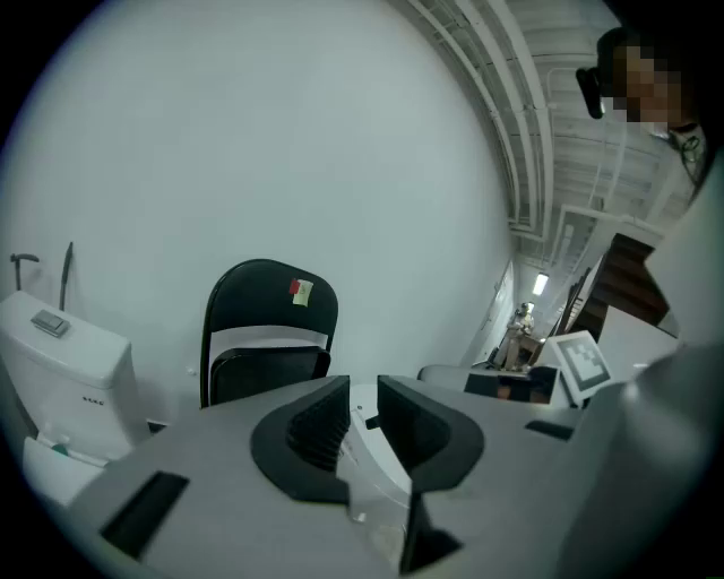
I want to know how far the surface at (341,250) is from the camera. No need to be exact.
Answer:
631 millimeters
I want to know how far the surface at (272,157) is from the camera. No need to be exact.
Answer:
395 millimeters
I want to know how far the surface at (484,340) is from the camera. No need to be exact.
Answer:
2895 millimeters
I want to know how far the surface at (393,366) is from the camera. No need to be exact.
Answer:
1151 millimeters
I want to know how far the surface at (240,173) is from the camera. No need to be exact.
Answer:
364 millimeters
